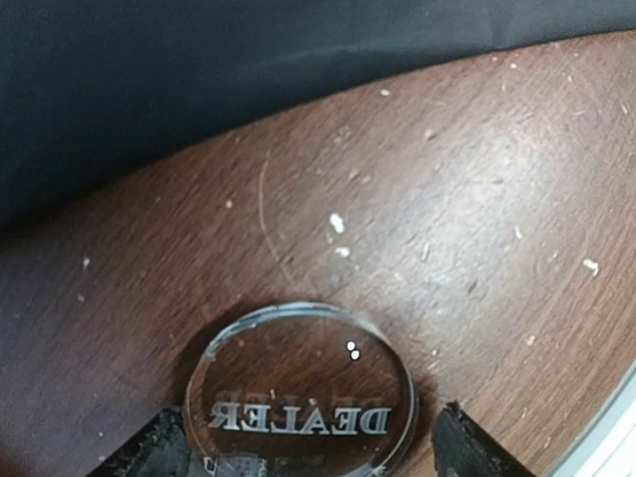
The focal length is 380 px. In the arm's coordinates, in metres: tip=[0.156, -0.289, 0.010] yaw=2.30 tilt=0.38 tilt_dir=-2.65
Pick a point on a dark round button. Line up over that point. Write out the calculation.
Dark round button: at (301, 398)
Going straight down, the gripper lands at: (311, 429)
Error right in the picture ~ -0.003 m
Error up in the picture ~ 0.009 m
Picture right, in the arm's axes = (cos(yaw), sin(yaw)) = (cos(2.30), sin(2.30)) = (-0.666, 0.746)
Picture up, in the arm's axes = (-sin(yaw), cos(yaw)) = (-0.746, -0.666)
Move = error right * picture right + error up * picture up = -0.003 * (-0.666, 0.746) + 0.009 * (-0.746, -0.666) = (-0.005, -0.008) m
New position = tip + move = (0.156, -0.289) + (-0.005, -0.008) = (0.151, -0.297) m
Length of the move = sqrt((-0.005)**2 + (-0.008)**2) = 0.009 m
Lined up before the move (within 0.02 m)? 0.009 < 0.02, so yes
